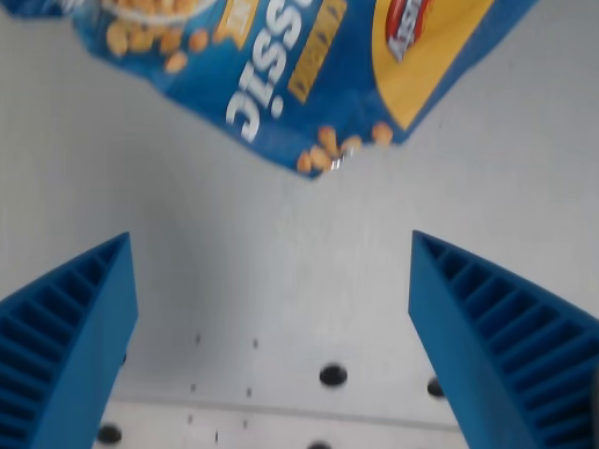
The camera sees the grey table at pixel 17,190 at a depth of 392 mm.
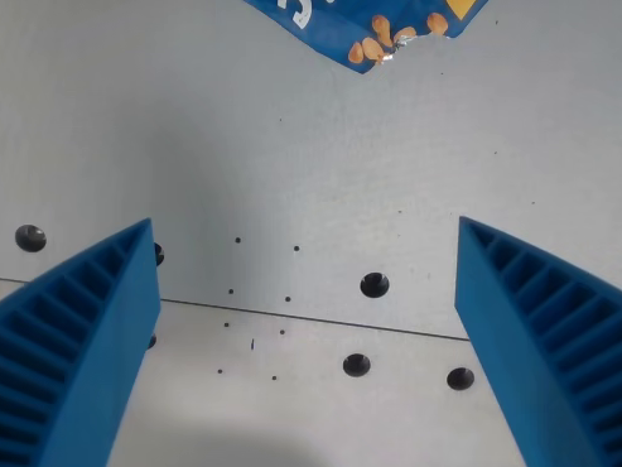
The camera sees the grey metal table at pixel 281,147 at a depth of 438 mm.
